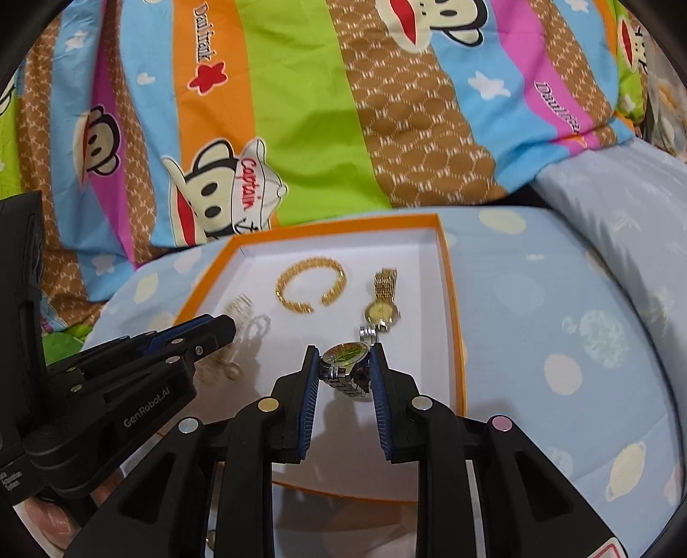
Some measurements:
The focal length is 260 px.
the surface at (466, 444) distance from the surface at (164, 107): 53.3 centimeters
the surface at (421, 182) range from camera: 27.7 centimeters
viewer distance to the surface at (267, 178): 35.1 centimeters
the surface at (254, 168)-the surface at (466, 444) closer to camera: the surface at (466, 444)
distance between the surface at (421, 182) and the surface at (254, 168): 23.4 centimeters
